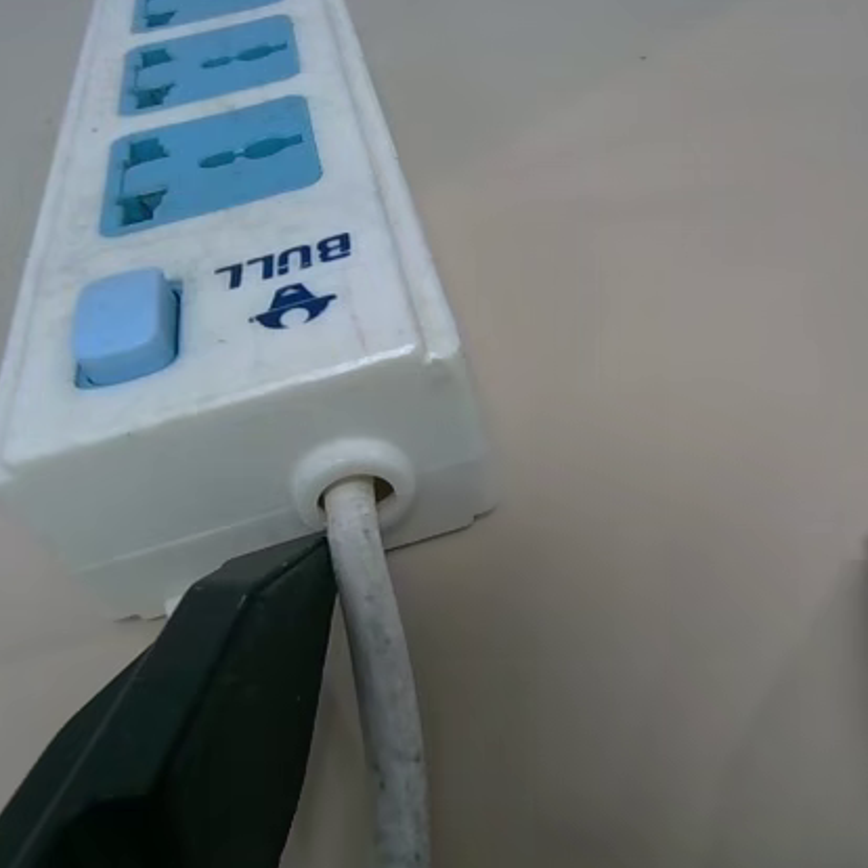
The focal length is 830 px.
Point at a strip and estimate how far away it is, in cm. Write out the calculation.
Position in the image: (237, 305)
Edge pixels: (7, 337), (419, 221)
Size in the image = sqrt((419 - 7)^2 + (337 - 221)^2) = 428 px
Real size: about 5.4 cm
Depth = focal length * real size / size in the image = 830 * 5.4 / 428 = 10.5 cm
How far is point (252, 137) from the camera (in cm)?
12.6
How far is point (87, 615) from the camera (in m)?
0.120
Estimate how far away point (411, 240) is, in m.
0.109
